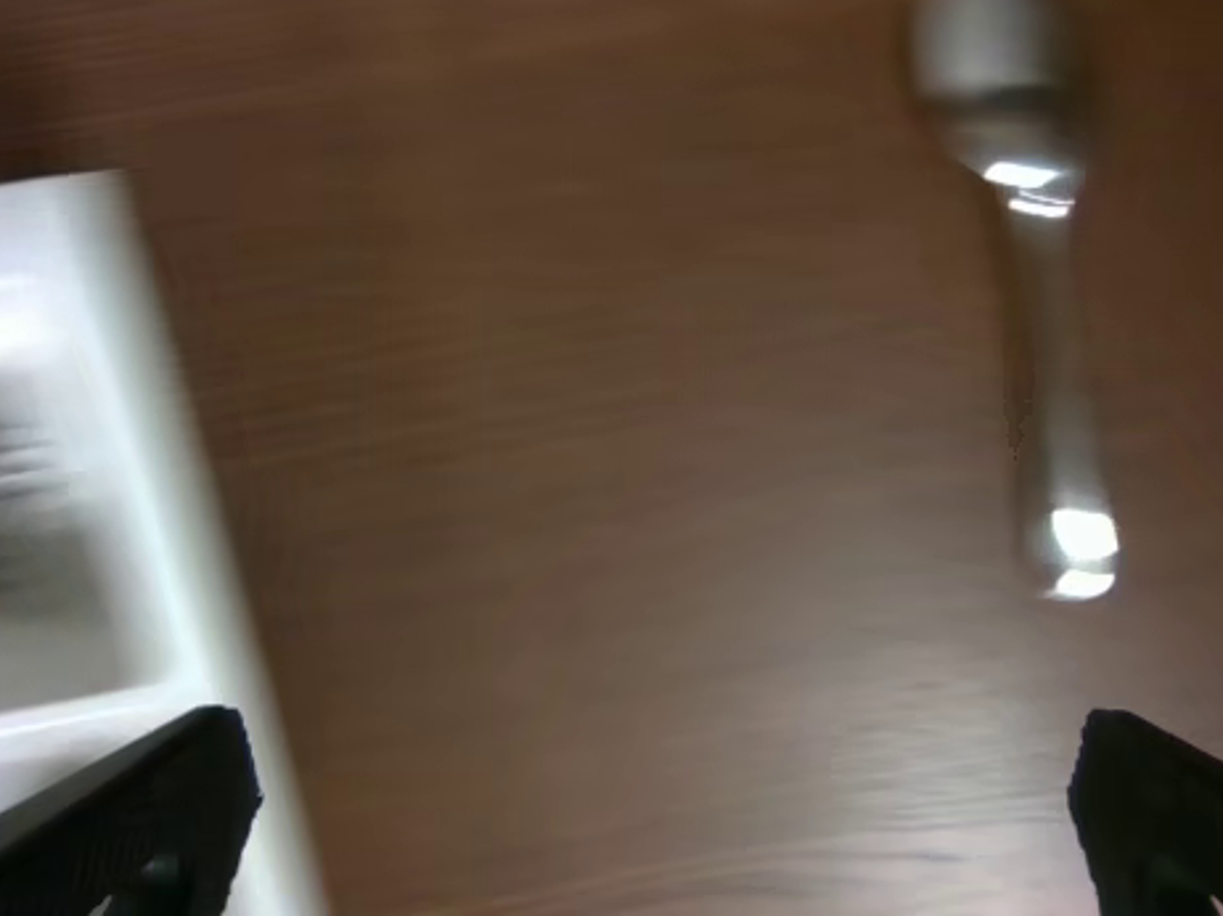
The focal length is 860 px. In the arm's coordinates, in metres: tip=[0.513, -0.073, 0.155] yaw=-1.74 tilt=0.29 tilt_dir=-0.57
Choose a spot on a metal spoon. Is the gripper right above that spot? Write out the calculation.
Metal spoon: at (994, 72)
Going straight down, the gripper lands at: (592, 469)
Offset right in the picture ≈ 0.114 m
Offset up in the picture ≈ 0.113 m
Picture right, in the arm's axes = (cos(yaw), sin(yaw)) = (cos(-1.74), sin(-1.74)) = (-0.168, -0.986)
Picture up, in the arm's axes = (-sin(yaw), cos(yaw)) = (0.986, -0.168)
Move = offset right × picture right + offset up × picture up = 0.114 × (-0.168, -0.986) + 0.113 × (0.986, -0.168) = (0.092, -0.131) m
New position = tip + move = (0.513, -0.073) + (0.092, -0.131) = (0.605, -0.204) m
Length of the move = √(0.092² + (-0.131)²) = 0.160 m
Lined up (within 0.02 m)? 0.160 ≥ 0.02, so no
